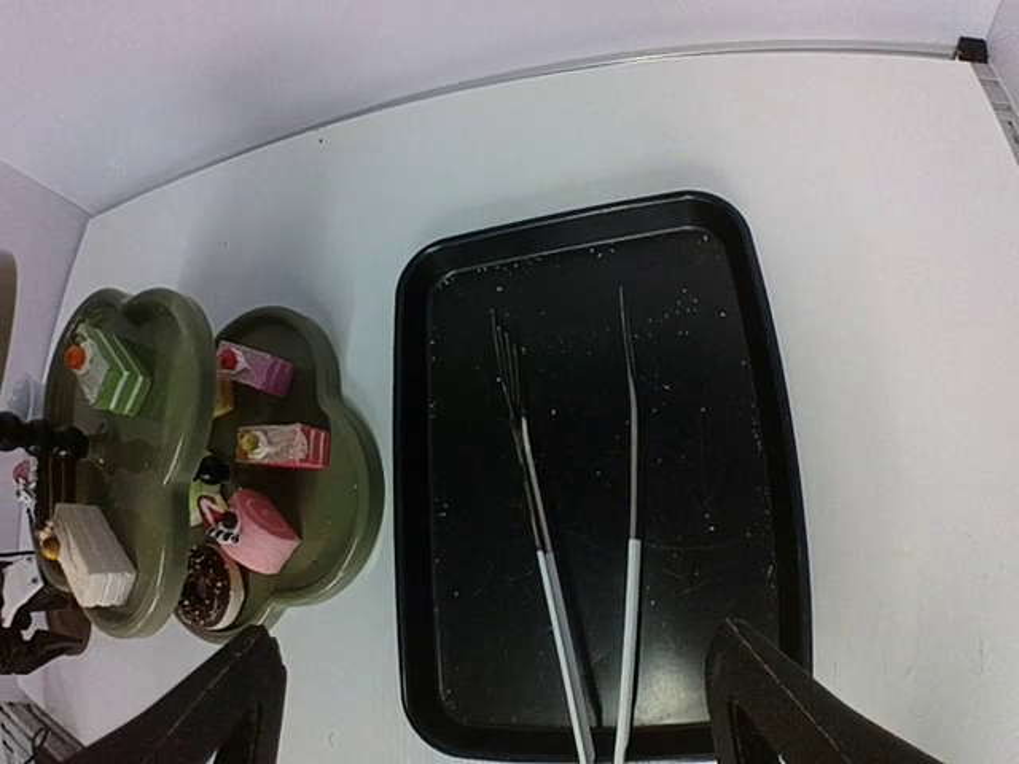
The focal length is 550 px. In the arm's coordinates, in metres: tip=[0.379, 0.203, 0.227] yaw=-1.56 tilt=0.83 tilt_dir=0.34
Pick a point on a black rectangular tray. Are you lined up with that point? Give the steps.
Black rectangular tray: at (720, 478)
Spot straight below the gripper: (626, 585)
Gap right in the picture ≈ 0.058 m
Gap up in the picture ≈ 0.058 m
Picture right, in the arm's axes = (cos(yaw), sin(yaw)) = (cos(-1.56), sin(-1.56)) = (0.011, -1.000)
Picture up, in the arm's axes = (-sin(yaw), cos(yaw)) = (1.000, 0.011)
Move = gap right × picture right + gap up × picture up = 0.058 × (0.011, -1.000) + 0.058 × (1.000, 0.011) = (0.059, -0.057) m
Goal = tip + move = (0.379, 0.203) + (0.059, -0.057) = (0.438, 0.146) m
Distance to move = √(0.059² + (-0.057)²) = 0.082 m
Lined up (within 0.02 m)? 0.082 ≥ 0.02, so no
